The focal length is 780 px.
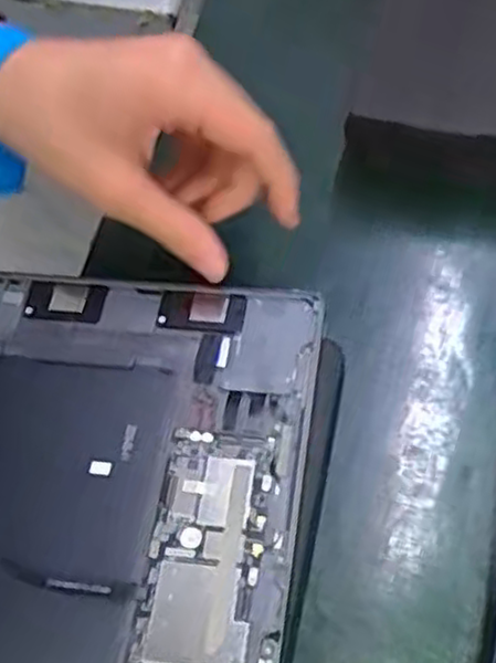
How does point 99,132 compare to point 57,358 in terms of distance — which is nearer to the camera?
point 99,132

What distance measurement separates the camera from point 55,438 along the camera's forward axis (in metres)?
0.349

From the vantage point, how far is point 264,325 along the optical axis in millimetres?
358

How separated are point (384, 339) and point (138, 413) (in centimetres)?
12.4

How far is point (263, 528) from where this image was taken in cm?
31.3

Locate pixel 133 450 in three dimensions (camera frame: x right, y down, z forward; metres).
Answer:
(-0.048, 0.052, 0.338)

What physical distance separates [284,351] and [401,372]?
6.2cm

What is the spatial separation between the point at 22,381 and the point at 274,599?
0.500 ft

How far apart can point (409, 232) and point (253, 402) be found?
0.133 meters

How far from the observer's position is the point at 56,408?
35.6cm

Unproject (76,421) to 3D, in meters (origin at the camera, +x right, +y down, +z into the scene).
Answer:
(-0.074, 0.041, 0.350)

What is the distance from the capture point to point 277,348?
1.153 feet

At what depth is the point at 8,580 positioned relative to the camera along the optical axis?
322 millimetres

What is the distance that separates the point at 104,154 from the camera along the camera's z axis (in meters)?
0.329

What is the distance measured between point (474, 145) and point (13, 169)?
0.219m

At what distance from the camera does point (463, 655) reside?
0.990 feet

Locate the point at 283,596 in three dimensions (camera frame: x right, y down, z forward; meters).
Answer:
(0.014, 0.104, 0.298)

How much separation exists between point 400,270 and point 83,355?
16.2cm

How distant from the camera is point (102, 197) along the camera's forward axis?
13.30 inches
